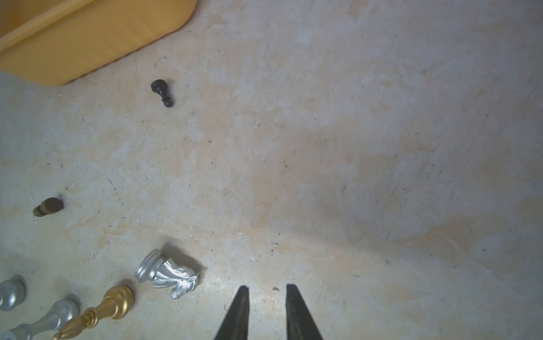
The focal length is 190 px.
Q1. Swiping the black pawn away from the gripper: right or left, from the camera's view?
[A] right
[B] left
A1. B

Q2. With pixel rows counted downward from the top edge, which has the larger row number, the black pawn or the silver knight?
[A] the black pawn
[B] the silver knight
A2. B

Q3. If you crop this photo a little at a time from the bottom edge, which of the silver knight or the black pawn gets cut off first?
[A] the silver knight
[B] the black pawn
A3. A

